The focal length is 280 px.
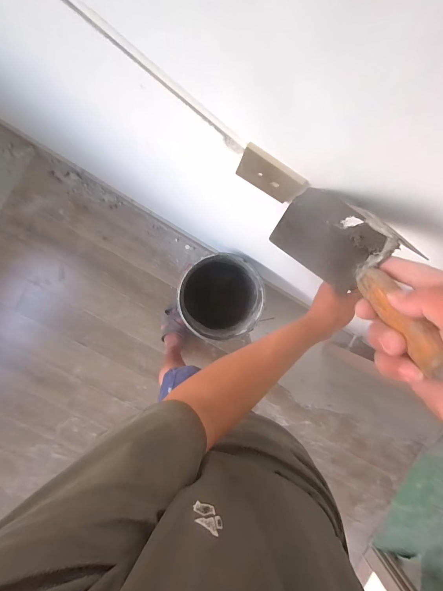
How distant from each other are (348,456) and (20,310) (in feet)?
5.458

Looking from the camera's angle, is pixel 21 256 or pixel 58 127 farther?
pixel 21 256

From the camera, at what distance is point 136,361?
4.058ft

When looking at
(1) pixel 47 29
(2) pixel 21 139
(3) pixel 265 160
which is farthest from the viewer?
(2) pixel 21 139

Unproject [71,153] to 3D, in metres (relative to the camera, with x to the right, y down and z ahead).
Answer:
(-0.551, -0.523, 1.023)

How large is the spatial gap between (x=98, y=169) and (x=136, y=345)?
71.9 cm

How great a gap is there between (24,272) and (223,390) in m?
1.186

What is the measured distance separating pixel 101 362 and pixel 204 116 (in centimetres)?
124.6

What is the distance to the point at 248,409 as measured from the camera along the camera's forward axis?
364 millimetres

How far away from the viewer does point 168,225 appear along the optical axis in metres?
1.223

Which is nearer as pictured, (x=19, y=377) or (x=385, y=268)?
(x=385, y=268)

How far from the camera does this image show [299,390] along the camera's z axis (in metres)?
1.322

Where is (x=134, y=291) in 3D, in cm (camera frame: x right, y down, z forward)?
(-39.0, -1.7, 124.5)

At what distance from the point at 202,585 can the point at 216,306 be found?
44.16 inches

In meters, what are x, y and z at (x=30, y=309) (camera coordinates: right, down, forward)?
(-0.831, 0.062, 1.211)

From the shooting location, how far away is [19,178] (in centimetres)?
111.2

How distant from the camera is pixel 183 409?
309 mm

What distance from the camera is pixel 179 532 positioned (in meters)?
0.200

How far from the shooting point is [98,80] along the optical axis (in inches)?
34.39

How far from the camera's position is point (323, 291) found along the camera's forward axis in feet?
1.505

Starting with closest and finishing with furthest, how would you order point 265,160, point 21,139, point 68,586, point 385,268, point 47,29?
point 68,586
point 385,268
point 265,160
point 47,29
point 21,139

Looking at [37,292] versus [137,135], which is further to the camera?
[37,292]

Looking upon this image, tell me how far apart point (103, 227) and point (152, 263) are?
255 mm
